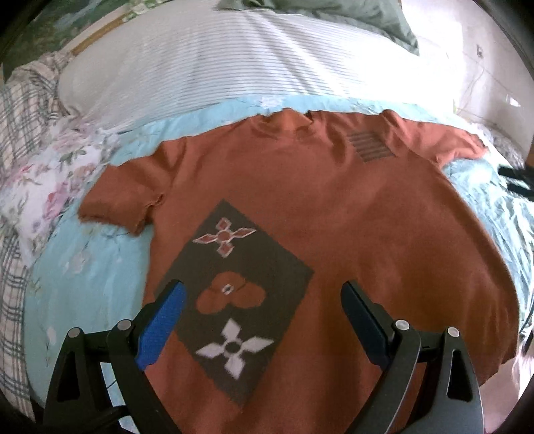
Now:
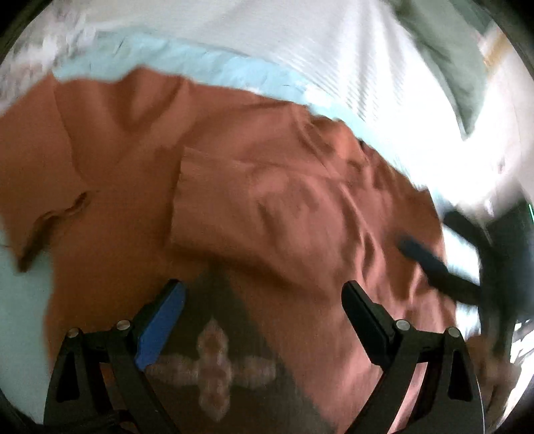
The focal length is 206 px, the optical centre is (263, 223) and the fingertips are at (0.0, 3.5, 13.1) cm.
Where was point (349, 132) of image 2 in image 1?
[292, 112]
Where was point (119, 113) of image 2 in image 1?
[163, 166]
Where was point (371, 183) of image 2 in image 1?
[324, 133]
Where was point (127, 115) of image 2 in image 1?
[167, 165]
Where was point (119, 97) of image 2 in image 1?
[158, 159]
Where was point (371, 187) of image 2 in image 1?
[324, 135]
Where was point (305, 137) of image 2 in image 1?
[261, 131]
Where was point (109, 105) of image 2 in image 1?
[155, 164]
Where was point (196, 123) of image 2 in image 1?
[201, 154]
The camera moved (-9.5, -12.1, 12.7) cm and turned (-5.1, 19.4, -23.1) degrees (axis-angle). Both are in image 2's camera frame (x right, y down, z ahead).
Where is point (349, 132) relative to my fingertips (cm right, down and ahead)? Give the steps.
Match in image 1: (292, 112)
Lens distortion: large, but it mostly cancels out here
Corrected for the turn = (292, 112) rotated by (5.1, -19.4, 23.1) degrees = (270, 98)
Disparity in x = 270 - 349 = -79 px
Pixels from centre = 270 - 263 = 7 px
Depth = (focal length · move right - pixels from centre · move ahead) / disparity = (206 · (-9.5) - 7 · 12.7) / (-79) = (-1957 - 88.9) / (-79) = -2045.9 / (-79) = 25.9 cm
Right of the camera ≈ 12.6 cm
Down from the camera ≈ -13.2 cm
From the fingertips = (right, down, depth) - fingertips = (12.6, -13.2, 25.9) - (0.0, 3.5, 13.1) = (12.6, -16.7, 12.8) cm
Between the fingers? no
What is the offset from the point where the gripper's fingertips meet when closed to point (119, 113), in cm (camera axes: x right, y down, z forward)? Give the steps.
Match in image 1: (163, 166)
Lens distortion: too large to triangulate
Depth by eye ≈ 13.0 cm
Right of the camera ≈ -12.7 cm
Down from the camera ≈ -9.7 cm
From the fingertips = (right, down, depth) - fingertips = (-12.7, -9.7, 13.0) - (0.0, 3.5, 13.1) = (-12.7, -13.2, -0.1) cm
Between the fingers? no
